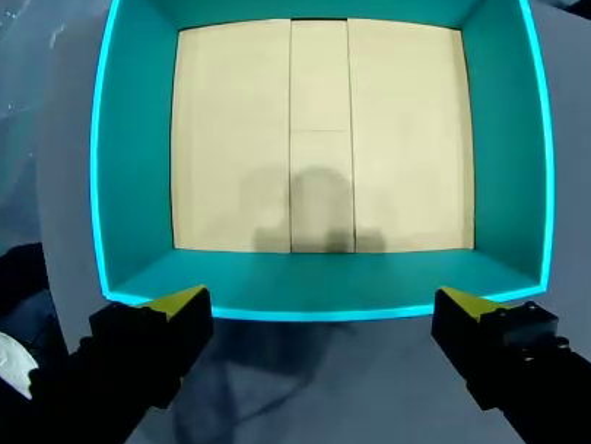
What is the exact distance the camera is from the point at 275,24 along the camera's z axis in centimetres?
30.5

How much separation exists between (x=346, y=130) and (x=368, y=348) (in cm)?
26.2

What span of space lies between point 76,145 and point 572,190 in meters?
0.712

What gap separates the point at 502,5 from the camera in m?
0.186

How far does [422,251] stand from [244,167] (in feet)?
0.715

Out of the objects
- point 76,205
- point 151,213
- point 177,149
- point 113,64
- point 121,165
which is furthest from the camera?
point 76,205

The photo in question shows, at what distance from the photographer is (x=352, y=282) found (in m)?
0.253

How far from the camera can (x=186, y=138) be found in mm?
336

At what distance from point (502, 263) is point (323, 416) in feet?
1.039

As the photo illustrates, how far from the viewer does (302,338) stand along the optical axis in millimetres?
362

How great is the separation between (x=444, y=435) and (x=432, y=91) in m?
0.518

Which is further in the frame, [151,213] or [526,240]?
[151,213]

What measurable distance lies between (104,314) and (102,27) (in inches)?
18.59

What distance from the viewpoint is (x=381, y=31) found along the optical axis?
0.967ft

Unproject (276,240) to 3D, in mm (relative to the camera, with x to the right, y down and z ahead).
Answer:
(-21, 20, 340)

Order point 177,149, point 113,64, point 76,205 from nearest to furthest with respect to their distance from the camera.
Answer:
1. point 113,64
2. point 177,149
3. point 76,205

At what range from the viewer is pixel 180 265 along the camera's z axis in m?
0.301

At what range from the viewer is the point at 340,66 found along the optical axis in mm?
307

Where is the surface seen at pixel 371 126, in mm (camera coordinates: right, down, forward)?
(81, -102, 314)

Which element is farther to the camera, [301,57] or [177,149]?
[177,149]

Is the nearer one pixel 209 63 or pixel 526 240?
pixel 526 240

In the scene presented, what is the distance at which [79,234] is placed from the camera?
1.233ft

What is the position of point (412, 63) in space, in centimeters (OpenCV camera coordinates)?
(12.9, -17.8, 29.8)
